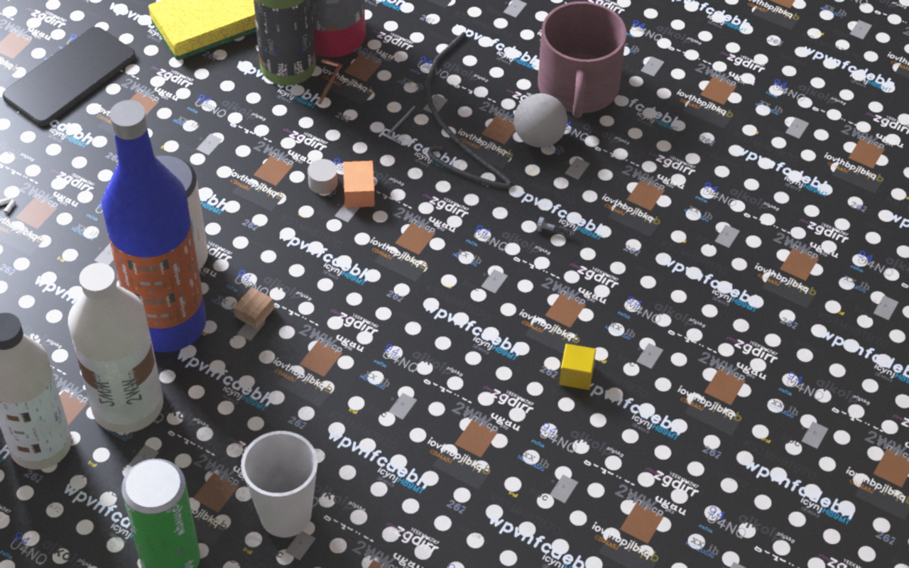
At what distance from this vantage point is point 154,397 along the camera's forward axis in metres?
1.659

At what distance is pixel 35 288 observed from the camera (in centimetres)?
177.1

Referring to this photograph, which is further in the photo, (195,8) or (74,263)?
(195,8)

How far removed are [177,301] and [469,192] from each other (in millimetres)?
349

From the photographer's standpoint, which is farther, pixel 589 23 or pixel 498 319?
pixel 589 23

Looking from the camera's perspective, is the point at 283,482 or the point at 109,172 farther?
the point at 109,172

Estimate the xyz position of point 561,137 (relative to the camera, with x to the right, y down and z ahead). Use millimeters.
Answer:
(113, -155, 1877)

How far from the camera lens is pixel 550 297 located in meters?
1.774

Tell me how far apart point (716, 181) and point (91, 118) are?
67.0 cm

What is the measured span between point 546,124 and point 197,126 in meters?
0.376

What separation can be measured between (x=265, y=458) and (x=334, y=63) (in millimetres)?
548

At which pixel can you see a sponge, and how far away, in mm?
(201, 23), 1962 mm

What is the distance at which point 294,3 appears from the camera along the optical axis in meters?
1.851

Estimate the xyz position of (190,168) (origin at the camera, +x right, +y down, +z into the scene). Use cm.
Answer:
(-25.4, -11.1, 170.9)

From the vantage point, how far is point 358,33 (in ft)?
6.441

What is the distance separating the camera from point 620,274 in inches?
70.58

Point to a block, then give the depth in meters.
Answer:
(253,307), 1.740 meters

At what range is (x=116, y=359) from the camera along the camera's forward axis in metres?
1.576

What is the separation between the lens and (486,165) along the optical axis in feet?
6.138
